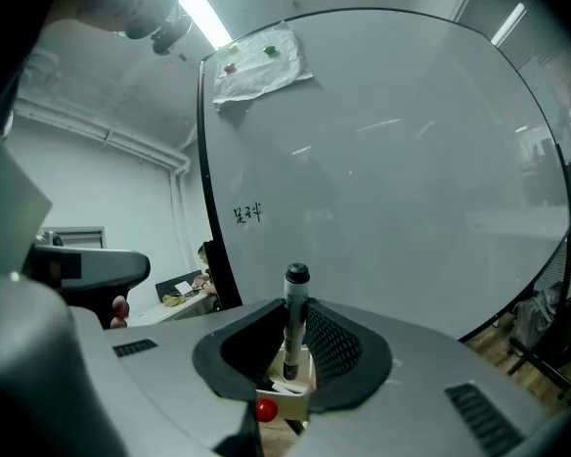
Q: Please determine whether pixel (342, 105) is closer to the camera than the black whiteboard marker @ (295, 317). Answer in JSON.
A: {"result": false}
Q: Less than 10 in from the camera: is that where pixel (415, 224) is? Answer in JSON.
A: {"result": true}
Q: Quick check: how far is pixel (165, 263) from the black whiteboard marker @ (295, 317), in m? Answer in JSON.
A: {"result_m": 2.335}
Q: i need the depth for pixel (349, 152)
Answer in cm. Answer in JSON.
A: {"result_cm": 18.1}
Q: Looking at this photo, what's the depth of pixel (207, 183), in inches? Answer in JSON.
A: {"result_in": 9.6}
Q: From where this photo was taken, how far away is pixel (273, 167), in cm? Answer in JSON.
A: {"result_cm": 21.0}
